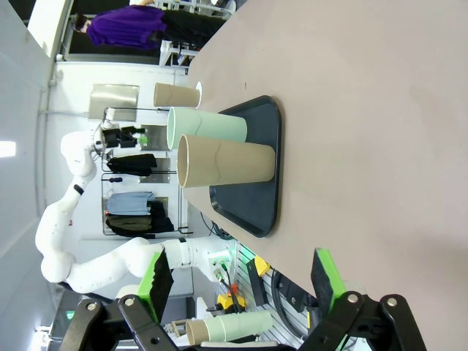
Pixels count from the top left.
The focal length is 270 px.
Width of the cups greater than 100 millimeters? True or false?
False
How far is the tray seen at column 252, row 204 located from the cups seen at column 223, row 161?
Approx. 156 millimeters
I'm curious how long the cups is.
Approx. 168 millimeters
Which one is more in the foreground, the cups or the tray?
The cups
